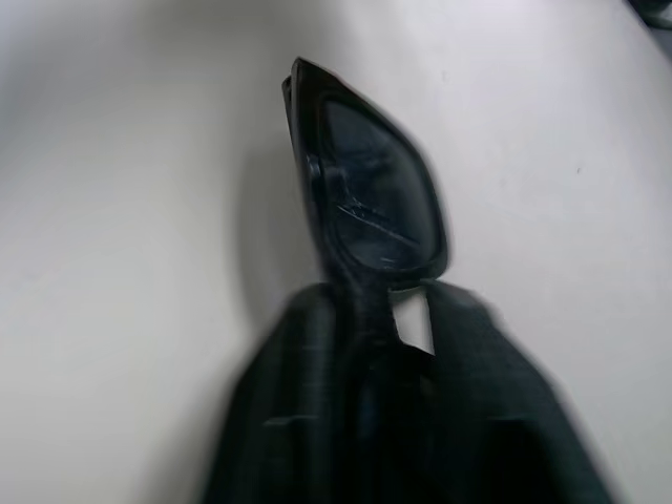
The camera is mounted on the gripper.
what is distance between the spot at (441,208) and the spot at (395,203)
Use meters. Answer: Around 0.019m, point to point.
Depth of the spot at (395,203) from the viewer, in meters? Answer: Its depth is about 0.106m.
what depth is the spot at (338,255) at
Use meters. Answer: 0.092m, roughly.
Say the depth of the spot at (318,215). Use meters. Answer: 0.096m.
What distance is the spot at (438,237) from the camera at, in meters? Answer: 0.109m.
